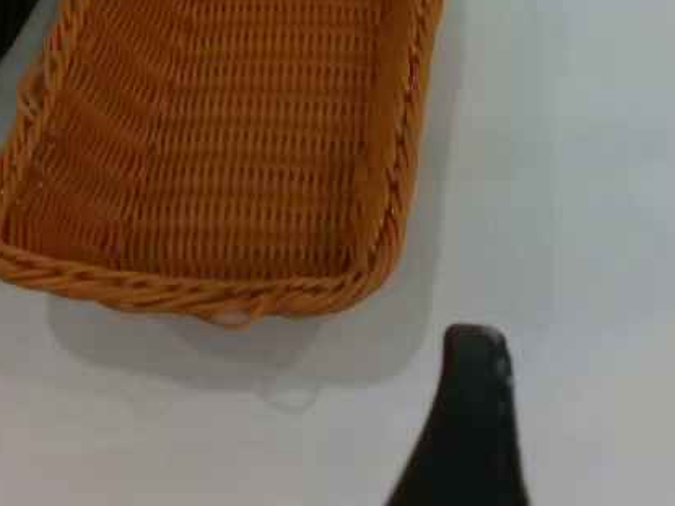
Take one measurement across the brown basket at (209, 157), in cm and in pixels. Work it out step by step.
Real span ≈ 19.4 cm
Edges: (50, 34), (423, 94)
Span in pixels = √((423 − 50)² + (94 − 34)²) = 378 px
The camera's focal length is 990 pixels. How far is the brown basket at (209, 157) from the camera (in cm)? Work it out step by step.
Distance = focal length × real span / span in pixels = 990 × 19.4 / 378 = 50.8 cm
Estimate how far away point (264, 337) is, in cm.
49.4
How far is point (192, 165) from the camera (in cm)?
54.4
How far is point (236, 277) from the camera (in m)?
0.50
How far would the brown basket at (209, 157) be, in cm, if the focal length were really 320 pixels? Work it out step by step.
Distance = focal length × real span / span in pixels = 320 × 19.4 / 378 = 16.4 cm
